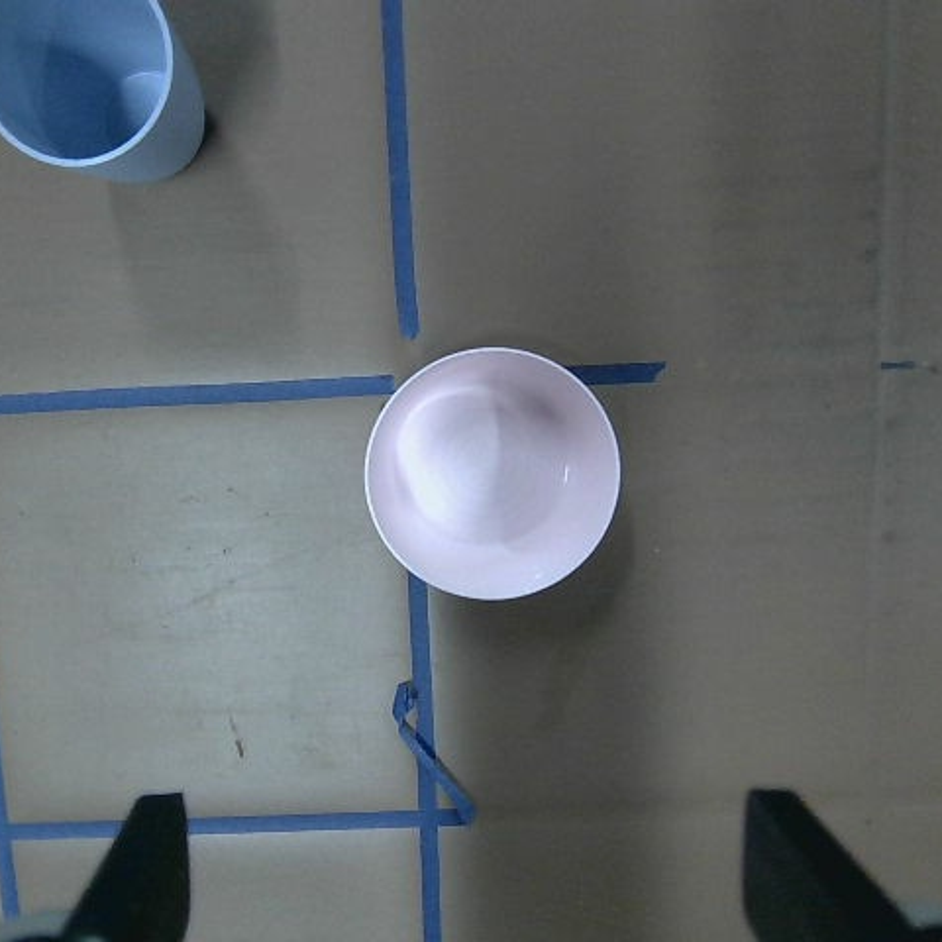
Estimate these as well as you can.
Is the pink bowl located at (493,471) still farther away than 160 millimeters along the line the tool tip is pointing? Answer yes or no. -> Yes.
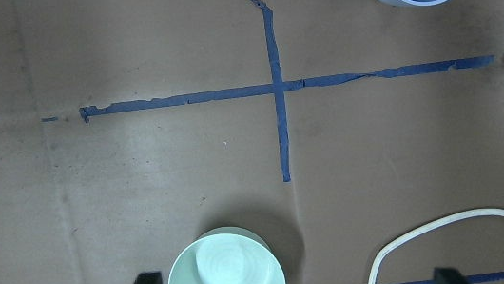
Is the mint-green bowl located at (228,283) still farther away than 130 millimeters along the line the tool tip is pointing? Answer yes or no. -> Yes.
